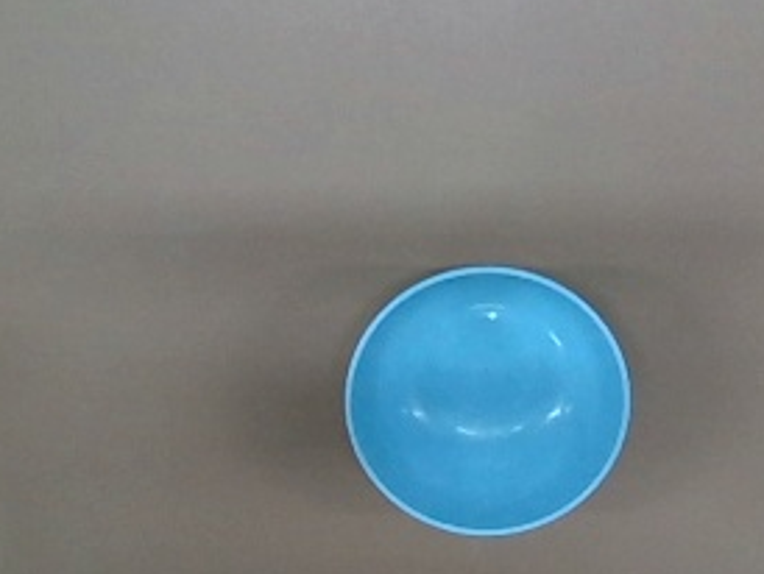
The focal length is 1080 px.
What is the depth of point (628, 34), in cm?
52.6
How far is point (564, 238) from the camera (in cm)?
54.7
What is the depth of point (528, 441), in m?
0.553
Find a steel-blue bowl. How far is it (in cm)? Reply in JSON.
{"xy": [492, 399], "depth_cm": 55.5}
